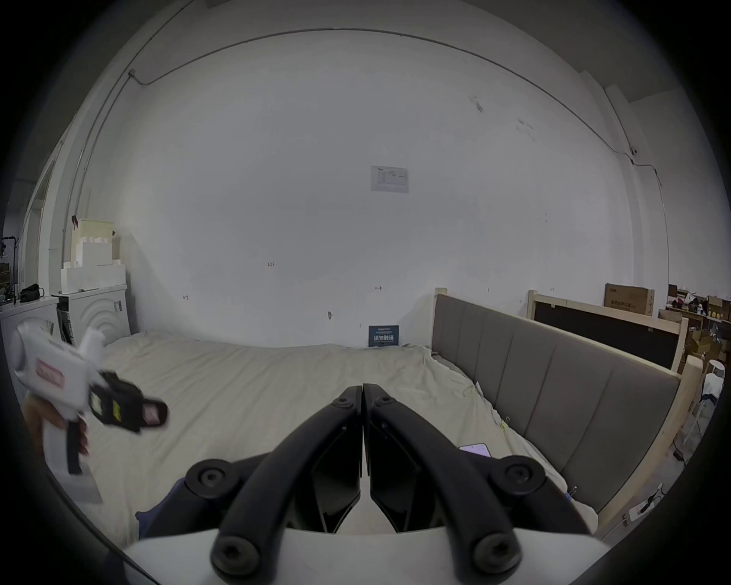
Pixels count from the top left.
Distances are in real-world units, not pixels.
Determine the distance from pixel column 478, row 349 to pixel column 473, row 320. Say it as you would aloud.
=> Eleven centimetres.
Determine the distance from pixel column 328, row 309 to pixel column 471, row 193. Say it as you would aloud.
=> One hundred fourteen centimetres.
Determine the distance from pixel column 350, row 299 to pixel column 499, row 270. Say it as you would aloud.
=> One hundred centimetres.
